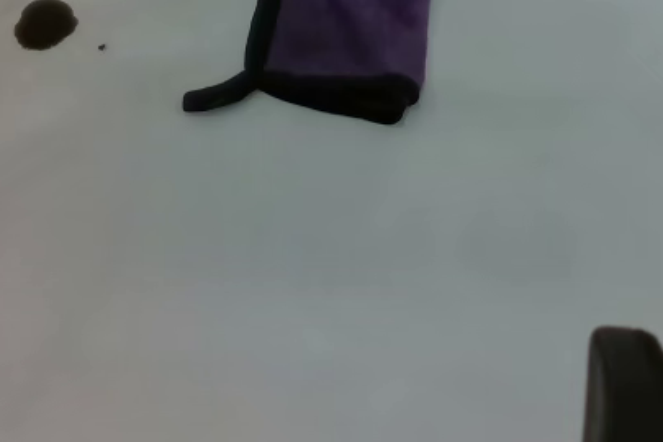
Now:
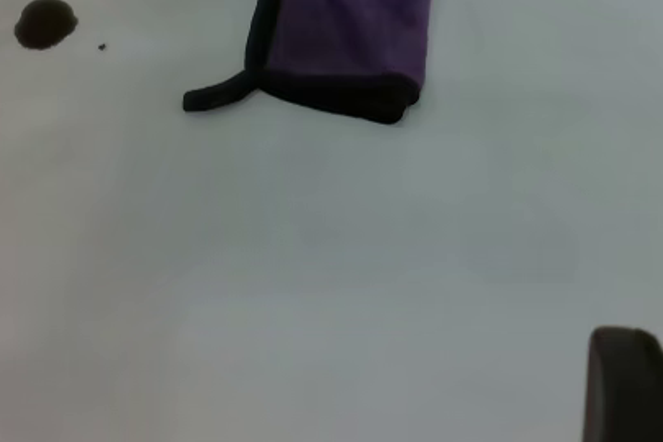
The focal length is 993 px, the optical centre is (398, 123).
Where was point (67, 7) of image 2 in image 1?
[67, 8]
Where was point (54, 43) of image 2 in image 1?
[54, 44]
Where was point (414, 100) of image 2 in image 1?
[414, 100]
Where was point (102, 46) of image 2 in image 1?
[102, 47]
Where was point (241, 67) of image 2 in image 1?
[241, 68]
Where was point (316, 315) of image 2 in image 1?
[316, 315]
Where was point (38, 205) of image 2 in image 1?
[38, 206]
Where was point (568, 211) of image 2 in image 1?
[568, 212]
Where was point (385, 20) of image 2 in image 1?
[385, 20]
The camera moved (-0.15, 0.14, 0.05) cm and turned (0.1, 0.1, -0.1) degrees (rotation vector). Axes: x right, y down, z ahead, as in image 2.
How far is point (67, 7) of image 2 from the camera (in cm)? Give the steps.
In image 1: (67, 8)
Lens distortion: small
Without the rotation = (67, 8) rotated by (-0.1, -0.1, 0.1) degrees = (65, 9)
Disparity in x = 65 − 67 = -2 px, too small to triangulate
Depth by eye ≈ 58.9 cm
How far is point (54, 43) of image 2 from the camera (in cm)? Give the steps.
In image 1: (54, 44)
Lens distortion: small
Without the rotation = (54, 44) rotated by (-0.1, -0.1, 0.1) degrees = (52, 45)
Disparity in x = 52 − 54 = -2 px, too small to triangulate
Depth by eye ≈ 57.8 cm
